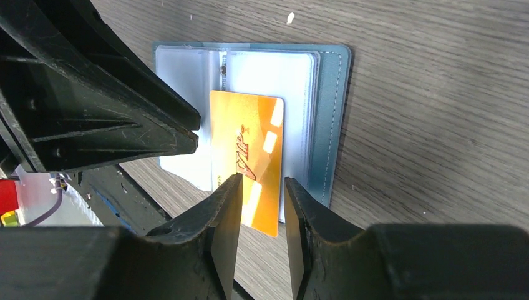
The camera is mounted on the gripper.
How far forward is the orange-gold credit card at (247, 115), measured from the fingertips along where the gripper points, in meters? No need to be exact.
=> around 0.03m
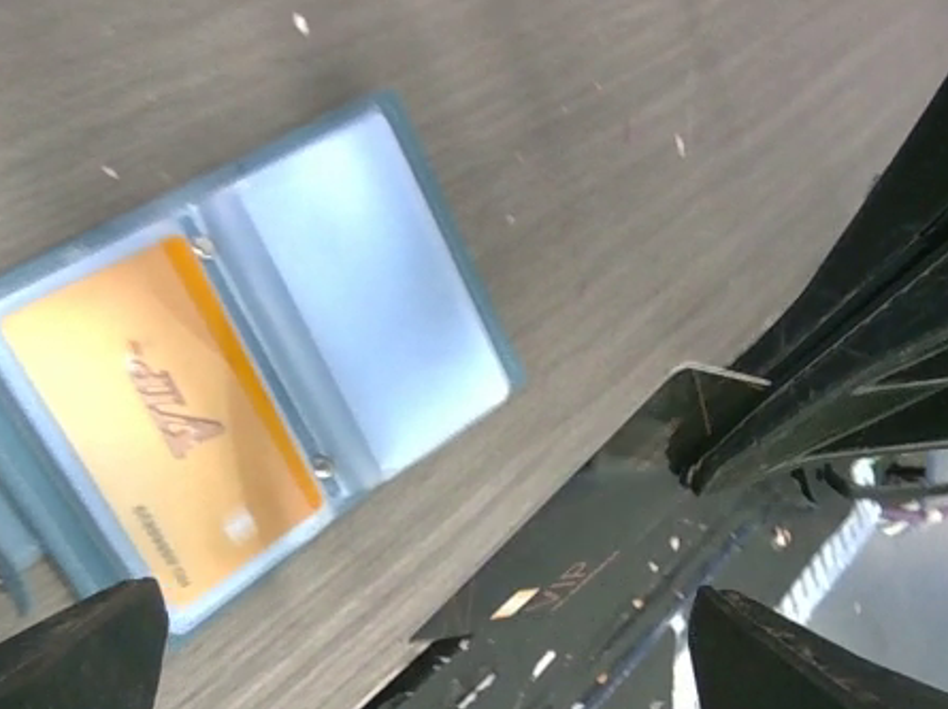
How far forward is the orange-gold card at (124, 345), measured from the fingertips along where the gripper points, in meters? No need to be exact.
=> around 0.10m
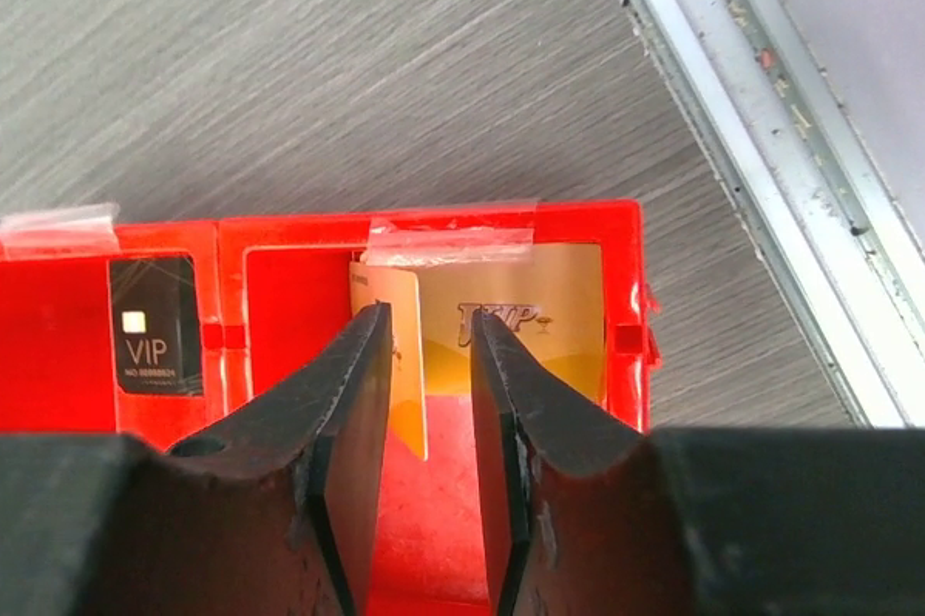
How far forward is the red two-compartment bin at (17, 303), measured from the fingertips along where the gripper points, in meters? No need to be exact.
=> around 0.06m
